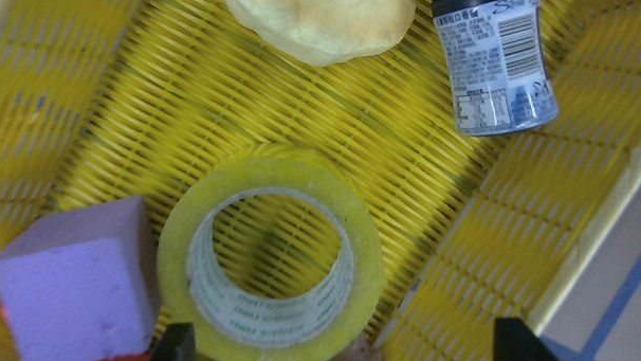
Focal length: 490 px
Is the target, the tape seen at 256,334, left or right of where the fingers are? left
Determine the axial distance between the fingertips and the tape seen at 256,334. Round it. 9 centimeters
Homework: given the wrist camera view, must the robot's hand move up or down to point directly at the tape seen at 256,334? down
